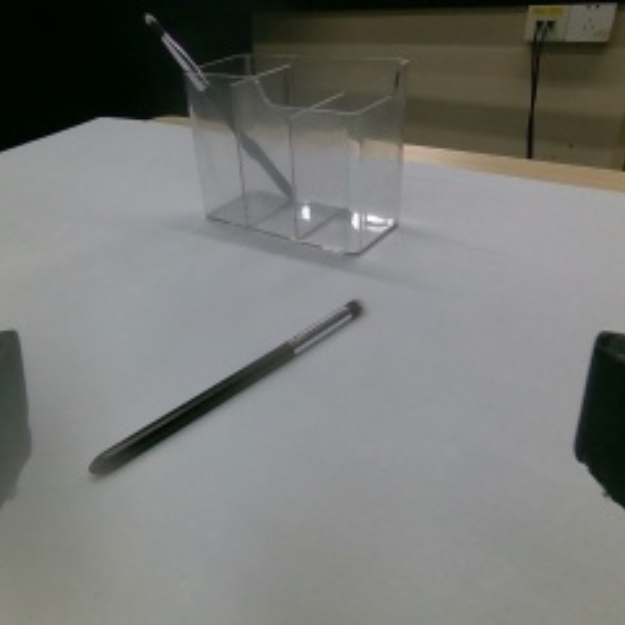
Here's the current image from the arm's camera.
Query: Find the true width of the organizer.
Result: 0.130 meters
